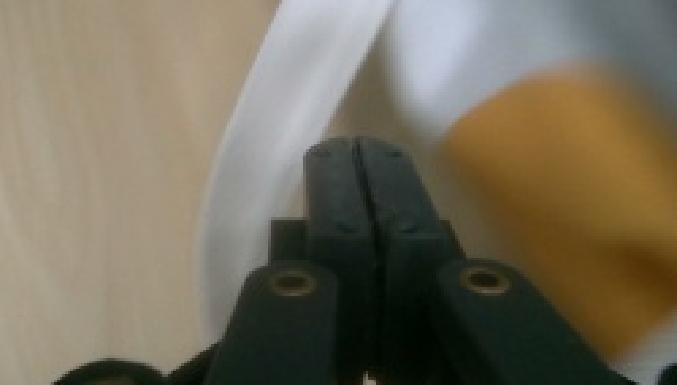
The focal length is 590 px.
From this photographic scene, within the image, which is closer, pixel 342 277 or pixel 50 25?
pixel 342 277

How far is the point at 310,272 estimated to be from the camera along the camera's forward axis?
2.85 inches

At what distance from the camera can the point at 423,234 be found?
0.078 metres

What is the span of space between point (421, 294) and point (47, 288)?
13.7 cm

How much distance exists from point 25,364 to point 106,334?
0.082 ft

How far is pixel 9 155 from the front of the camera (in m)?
0.182

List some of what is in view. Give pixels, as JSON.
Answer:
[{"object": "strap", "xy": [293, 117]}]

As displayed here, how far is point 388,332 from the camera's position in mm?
78

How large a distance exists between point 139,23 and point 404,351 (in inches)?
6.19

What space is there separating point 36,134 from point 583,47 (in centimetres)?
17.0

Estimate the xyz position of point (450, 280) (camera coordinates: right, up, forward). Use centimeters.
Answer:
(1.3, -1.0, 7.1)

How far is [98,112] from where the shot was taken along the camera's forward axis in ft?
0.606

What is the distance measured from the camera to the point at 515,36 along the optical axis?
0.169 m

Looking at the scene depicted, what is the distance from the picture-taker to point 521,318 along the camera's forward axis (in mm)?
65

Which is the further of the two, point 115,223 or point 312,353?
point 115,223

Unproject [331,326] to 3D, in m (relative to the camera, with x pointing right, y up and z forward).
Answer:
(-0.001, -0.014, 0.063)

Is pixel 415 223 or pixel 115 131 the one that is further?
pixel 115 131

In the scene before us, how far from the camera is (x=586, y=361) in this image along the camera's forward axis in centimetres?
5.9
